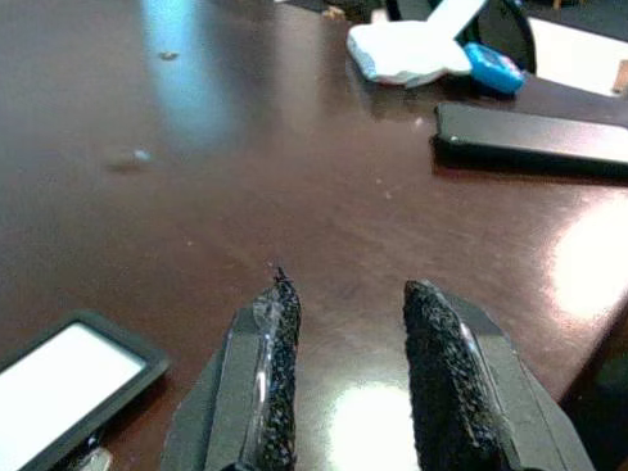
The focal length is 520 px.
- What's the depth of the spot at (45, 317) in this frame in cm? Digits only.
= 24.3
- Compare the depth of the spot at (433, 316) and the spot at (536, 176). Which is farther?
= spot at (536, 176)
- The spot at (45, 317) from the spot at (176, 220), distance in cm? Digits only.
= 10.0
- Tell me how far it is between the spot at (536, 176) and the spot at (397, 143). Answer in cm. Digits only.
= 10.7
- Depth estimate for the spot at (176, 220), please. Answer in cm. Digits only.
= 32.0
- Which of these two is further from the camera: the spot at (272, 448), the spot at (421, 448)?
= spot at (421, 448)
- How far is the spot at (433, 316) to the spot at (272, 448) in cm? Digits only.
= 3.8
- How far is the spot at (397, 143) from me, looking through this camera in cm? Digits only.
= 42.2
